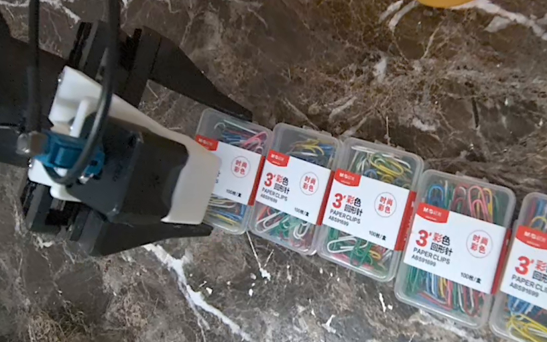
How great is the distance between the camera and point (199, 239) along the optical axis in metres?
0.360

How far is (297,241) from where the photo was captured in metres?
0.280

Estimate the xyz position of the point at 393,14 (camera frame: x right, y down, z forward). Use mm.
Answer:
(79, -94, 283)

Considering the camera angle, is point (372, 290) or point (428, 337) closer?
point (428, 337)

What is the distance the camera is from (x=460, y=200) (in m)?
0.221

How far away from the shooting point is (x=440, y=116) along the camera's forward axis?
256mm

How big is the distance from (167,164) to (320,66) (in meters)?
0.158

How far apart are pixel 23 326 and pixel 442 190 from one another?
42.8cm

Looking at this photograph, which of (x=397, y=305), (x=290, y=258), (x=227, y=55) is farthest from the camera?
(x=227, y=55)

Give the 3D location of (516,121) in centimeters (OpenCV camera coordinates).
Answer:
(13.5, -2.6, 22.8)

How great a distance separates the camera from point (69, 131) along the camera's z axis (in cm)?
23.3

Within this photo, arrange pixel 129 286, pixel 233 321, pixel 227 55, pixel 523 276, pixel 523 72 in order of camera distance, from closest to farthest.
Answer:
pixel 523 276 → pixel 523 72 → pixel 233 321 → pixel 227 55 → pixel 129 286

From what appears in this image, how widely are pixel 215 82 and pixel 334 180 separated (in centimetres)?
14.7

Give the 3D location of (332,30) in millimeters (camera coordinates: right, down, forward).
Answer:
(43, -89, 310)

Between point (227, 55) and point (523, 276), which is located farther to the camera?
point (227, 55)

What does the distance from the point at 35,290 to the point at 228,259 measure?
234mm

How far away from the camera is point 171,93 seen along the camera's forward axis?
39.8 centimetres

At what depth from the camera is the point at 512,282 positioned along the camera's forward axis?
197mm

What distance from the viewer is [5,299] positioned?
504mm

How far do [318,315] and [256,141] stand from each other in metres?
0.114

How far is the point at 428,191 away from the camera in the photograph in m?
0.232

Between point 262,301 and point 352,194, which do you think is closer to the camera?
point 352,194

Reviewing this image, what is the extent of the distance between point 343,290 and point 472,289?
0.091 meters
